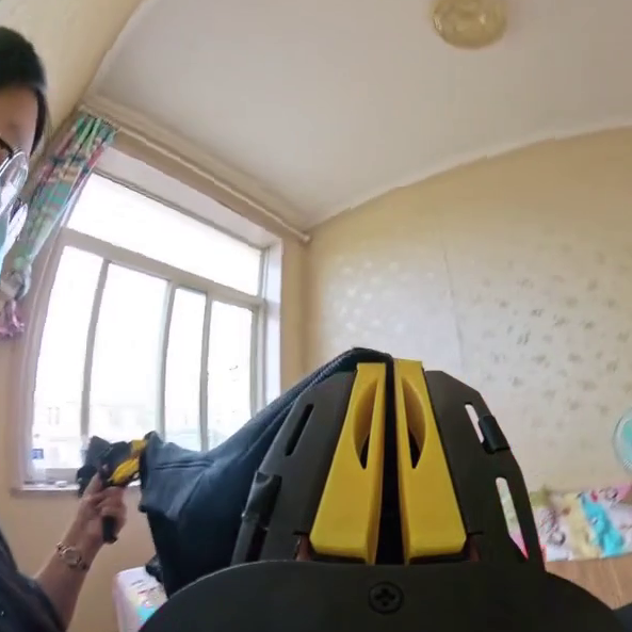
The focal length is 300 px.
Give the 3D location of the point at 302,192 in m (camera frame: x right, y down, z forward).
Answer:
(-0.165, -1.180, 2.788)

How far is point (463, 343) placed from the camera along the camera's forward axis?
6.092ft

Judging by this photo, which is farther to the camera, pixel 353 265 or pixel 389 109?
pixel 353 265

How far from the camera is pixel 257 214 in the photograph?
2711mm

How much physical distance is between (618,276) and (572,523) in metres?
1.519

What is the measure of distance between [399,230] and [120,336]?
2264 mm

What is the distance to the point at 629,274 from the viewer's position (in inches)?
45.88

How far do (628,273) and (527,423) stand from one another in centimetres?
120.5

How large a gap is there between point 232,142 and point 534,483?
3.269 metres

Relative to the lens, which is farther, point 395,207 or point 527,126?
point 395,207

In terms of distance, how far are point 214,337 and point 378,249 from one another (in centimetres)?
156.8

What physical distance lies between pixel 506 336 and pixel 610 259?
897 mm

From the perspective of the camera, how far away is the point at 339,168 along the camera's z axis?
2.488 metres

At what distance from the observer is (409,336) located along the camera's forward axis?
2183mm

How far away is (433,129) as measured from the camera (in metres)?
1.978

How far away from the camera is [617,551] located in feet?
1.559

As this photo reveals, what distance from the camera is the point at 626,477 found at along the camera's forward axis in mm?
897

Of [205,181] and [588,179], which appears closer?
[588,179]

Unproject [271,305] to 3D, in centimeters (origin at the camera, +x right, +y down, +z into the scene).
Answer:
(-42.4, -10.5, 284.3)

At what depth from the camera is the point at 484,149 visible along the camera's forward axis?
203.9 cm

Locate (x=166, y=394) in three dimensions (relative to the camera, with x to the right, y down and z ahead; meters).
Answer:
(-1.096, 0.517, 1.998)
